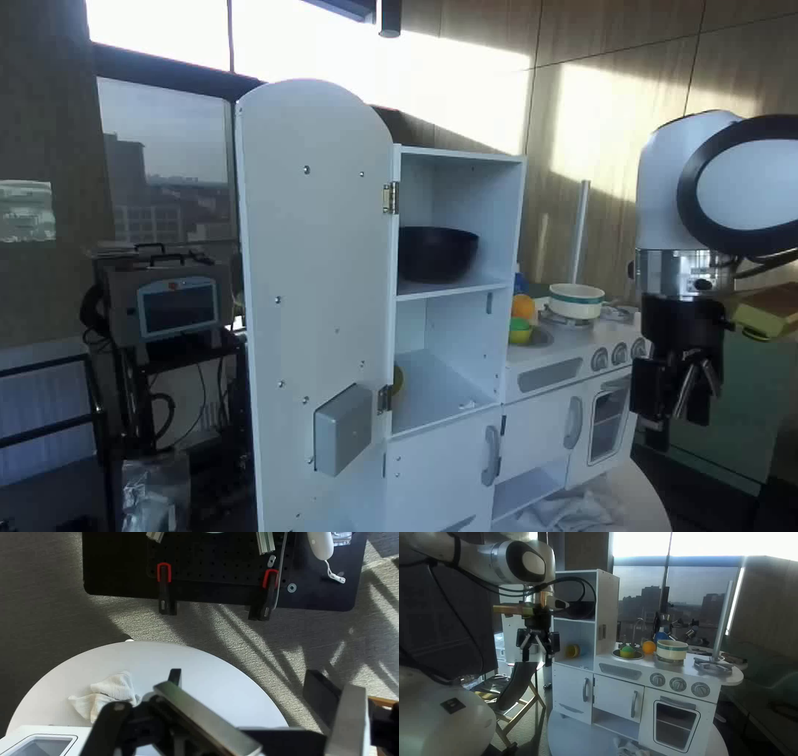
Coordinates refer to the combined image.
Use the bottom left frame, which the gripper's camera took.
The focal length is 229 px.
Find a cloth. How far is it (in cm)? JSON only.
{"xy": [114, 690], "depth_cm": 65.4}
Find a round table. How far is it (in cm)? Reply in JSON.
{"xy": [200, 663], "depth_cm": 68.0}
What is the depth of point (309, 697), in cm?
15.5
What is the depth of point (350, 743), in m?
0.076
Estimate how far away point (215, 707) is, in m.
0.693
